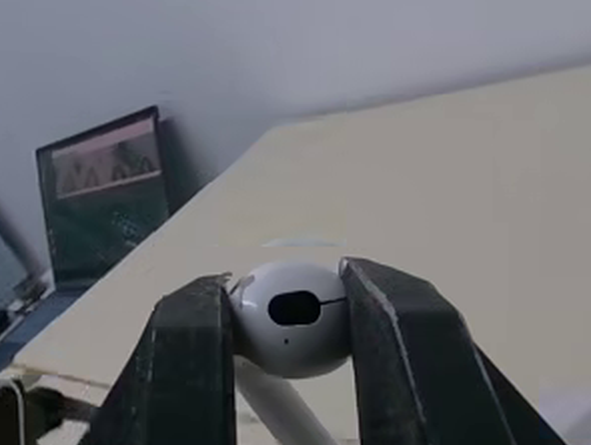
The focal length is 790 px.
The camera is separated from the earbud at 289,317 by 0.098 metres.
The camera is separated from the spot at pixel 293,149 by 0.768 metres.
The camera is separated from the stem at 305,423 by 0.113 metres.
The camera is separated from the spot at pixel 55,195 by 1.097 metres.
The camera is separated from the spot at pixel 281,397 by 0.108 metres.
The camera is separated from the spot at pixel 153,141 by 0.921 metres.
